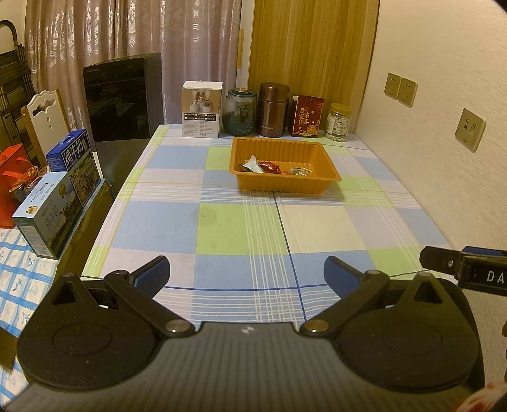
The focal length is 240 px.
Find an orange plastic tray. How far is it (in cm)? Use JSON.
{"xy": [287, 153], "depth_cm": 70.8}
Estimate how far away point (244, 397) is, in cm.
3.6
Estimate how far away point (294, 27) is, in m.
0.688
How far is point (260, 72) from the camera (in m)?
0.798
